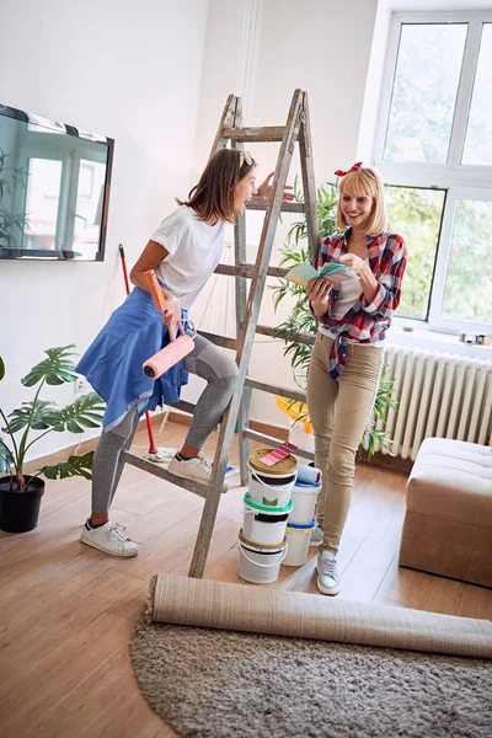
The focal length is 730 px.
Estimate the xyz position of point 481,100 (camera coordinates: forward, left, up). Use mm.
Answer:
(4180, -1353, 1544)

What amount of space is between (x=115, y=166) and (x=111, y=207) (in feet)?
0.65

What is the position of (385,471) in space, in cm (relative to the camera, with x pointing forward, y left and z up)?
(421, -81, -60)

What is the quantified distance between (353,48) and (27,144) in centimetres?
212

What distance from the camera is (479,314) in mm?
4281

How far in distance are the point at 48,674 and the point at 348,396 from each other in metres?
1.37

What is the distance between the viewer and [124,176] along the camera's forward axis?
3695mm

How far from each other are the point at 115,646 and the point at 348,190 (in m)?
1.73

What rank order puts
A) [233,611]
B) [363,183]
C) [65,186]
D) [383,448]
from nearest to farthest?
[233,611] → [363,183] → [65,186] → [383,448]

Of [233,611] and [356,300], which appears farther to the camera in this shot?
[356,300]

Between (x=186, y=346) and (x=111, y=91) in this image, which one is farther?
(x=111, y=91)

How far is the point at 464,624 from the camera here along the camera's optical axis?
93.8 inches

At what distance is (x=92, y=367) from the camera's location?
2479 mm

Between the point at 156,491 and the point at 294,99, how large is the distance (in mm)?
1816

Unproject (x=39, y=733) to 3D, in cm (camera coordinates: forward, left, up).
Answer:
(170, 48, -85)

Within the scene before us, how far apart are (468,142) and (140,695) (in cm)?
354

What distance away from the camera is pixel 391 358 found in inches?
163

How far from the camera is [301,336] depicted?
3.07m

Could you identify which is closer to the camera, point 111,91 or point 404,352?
point 111,91

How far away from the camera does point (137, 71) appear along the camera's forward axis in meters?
3.65

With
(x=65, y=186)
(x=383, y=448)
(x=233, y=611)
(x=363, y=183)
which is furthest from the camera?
(x=383, y=448)

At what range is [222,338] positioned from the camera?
112 inches

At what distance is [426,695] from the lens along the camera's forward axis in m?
2.06
